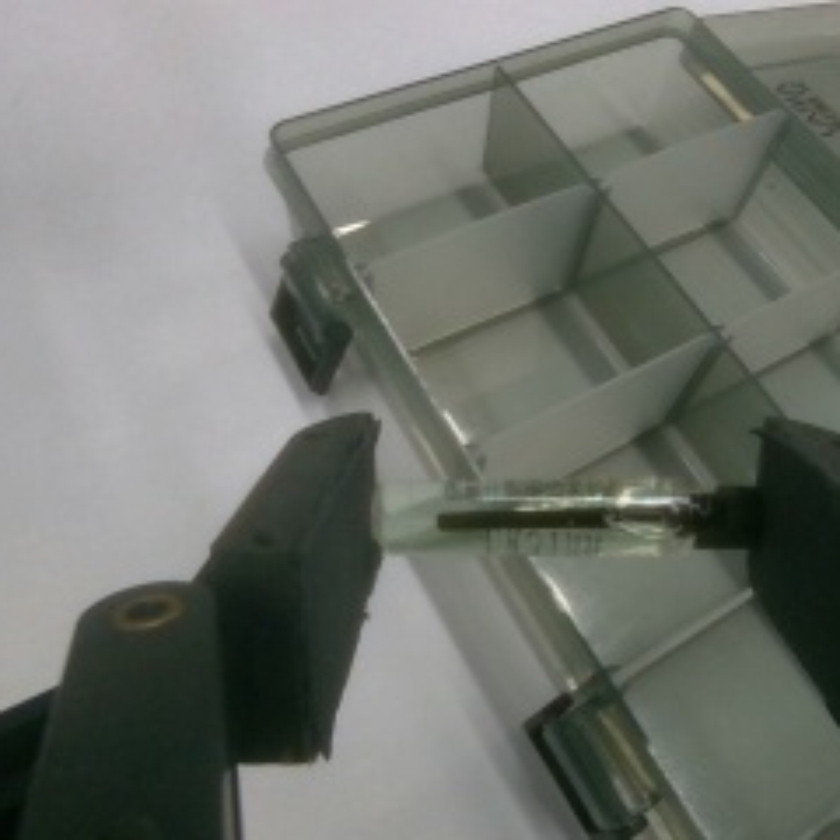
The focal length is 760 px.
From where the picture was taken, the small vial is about 3 inches away.
